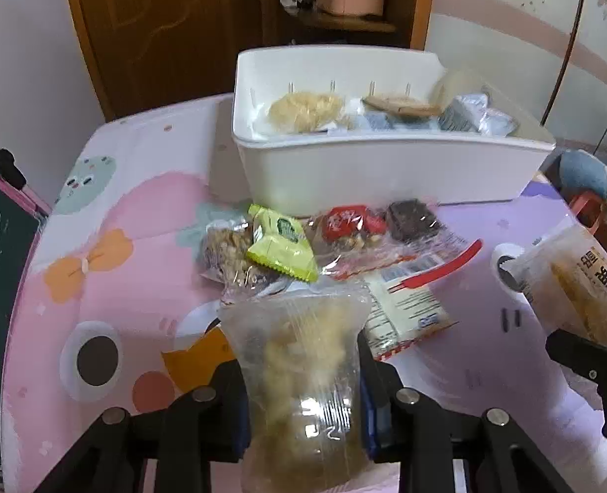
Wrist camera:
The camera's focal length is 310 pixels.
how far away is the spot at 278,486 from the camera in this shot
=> Around 7.7 cm.
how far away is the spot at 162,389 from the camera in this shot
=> Around 17.2 cm.
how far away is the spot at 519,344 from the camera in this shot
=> Around 18.6 cm.
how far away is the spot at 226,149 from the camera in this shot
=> Around 33.3 cm.
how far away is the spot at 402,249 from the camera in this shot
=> Around 22.8 cm.
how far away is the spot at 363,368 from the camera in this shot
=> Around 9.1 cm.
